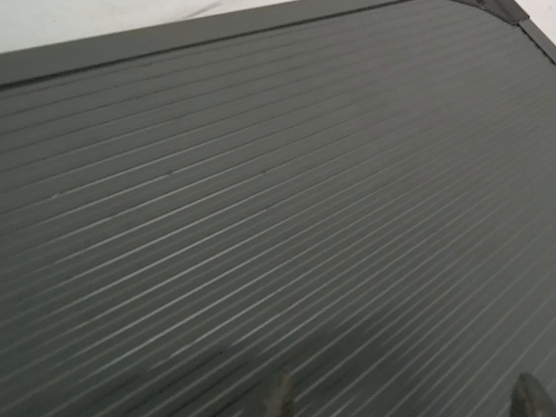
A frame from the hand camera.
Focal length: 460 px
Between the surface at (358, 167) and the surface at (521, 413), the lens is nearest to the surface at (521, 413).
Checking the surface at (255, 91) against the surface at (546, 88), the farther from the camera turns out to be the surface at (546, 88).
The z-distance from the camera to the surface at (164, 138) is 0.186m.
